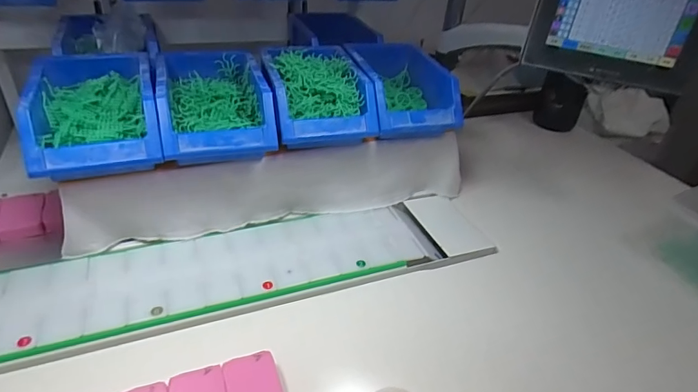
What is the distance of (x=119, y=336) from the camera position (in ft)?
1.41

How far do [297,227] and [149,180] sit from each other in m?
0.19

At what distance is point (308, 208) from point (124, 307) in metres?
0.25

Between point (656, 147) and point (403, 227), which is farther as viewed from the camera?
point (656, 147)

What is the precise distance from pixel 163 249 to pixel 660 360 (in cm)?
73.0

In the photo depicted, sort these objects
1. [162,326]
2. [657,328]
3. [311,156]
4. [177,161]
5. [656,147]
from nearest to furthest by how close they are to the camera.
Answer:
[162,326] → [177,161] → [311,156] → [657,328] → [656,147]

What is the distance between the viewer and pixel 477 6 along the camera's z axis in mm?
1062

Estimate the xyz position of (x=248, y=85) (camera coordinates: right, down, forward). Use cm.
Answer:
(-13.0, -14.3, 57.0)

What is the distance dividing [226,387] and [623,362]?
26.17 inches

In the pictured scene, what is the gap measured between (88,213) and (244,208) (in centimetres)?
17.3

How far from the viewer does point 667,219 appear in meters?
0.60

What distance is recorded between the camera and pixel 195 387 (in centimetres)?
38.3

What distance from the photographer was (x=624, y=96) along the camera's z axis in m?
1.13

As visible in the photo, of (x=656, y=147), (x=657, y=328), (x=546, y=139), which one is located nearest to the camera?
(x=657, y=328)

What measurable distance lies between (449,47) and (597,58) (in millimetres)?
305

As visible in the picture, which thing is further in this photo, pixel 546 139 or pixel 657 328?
pixel 546 139

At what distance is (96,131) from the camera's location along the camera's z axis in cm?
46.0

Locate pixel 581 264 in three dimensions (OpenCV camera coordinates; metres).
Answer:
(0.392, 0.116, 0.746)

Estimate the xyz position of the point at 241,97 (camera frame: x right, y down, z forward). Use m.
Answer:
(-0.135, -0.123, 0.555)

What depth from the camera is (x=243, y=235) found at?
22.07 inches

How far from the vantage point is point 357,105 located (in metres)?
0.56

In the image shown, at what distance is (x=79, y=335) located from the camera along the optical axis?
16.76 inches

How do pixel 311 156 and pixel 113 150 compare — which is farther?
pixel 311 156
